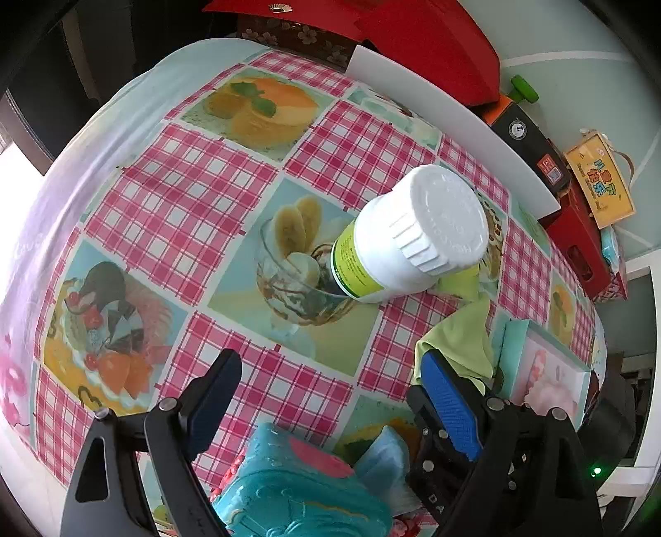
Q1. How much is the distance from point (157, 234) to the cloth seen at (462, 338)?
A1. 25.3cm.

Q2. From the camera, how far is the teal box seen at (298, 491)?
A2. 7.5cm.

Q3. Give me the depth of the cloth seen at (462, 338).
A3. 18.9cm.

